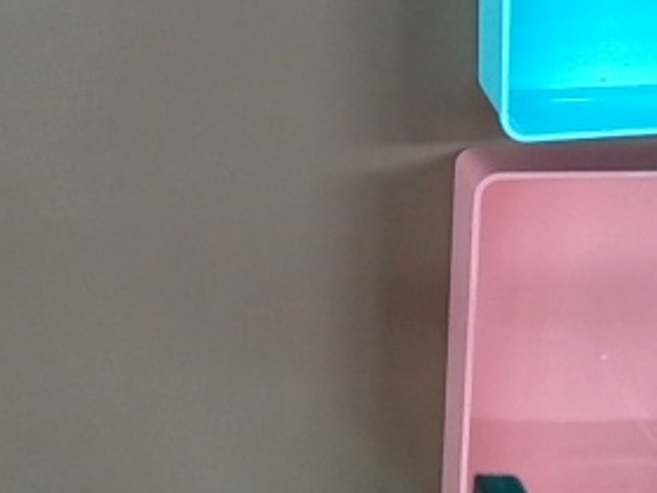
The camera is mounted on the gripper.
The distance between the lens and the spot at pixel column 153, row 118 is 597 millimetres.
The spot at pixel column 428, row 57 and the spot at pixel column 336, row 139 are 81 millimetres apart.
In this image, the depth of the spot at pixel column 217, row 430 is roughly 678 millimetres.
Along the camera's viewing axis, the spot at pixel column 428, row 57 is 595 millimetres out.
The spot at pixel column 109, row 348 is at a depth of 651 millimetres.
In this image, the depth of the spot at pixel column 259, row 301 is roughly 646 millimetres.
